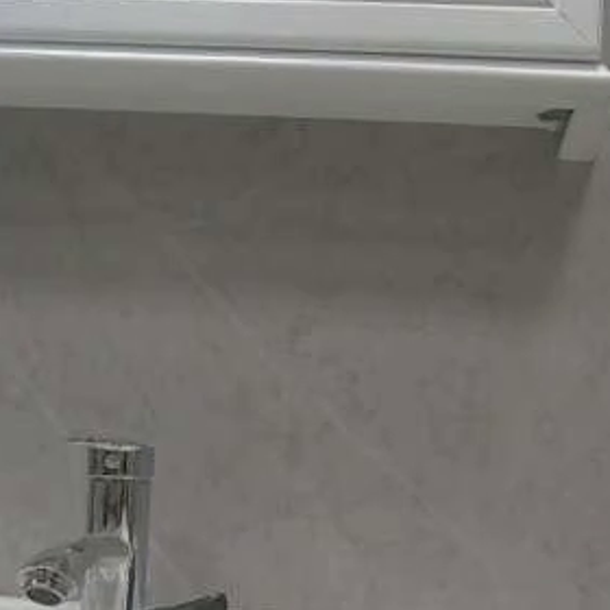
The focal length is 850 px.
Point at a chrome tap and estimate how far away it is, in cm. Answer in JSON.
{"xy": [101, 567], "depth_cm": 54.3}
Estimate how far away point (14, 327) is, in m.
0.672
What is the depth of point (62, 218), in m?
0.676
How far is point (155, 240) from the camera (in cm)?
66.9
